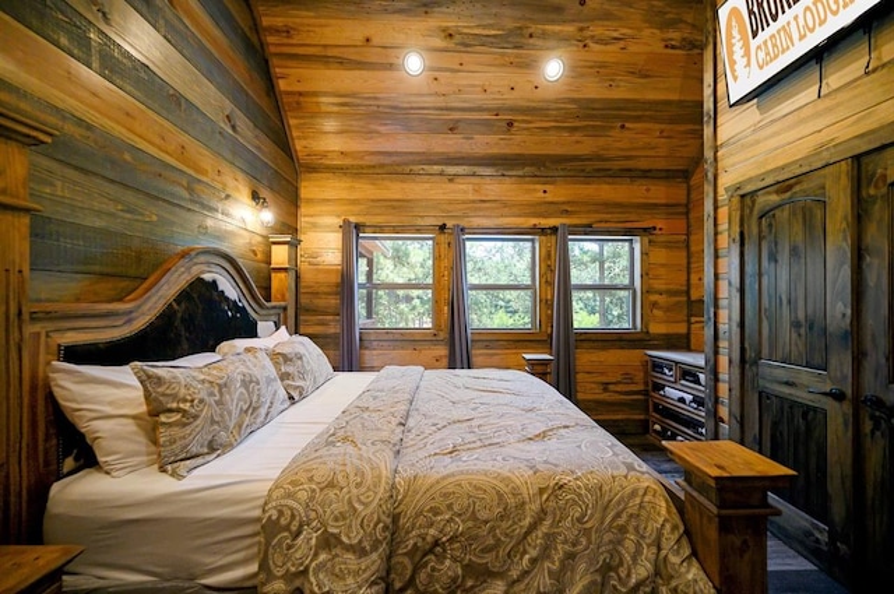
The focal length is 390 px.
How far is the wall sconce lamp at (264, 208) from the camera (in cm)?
308.8
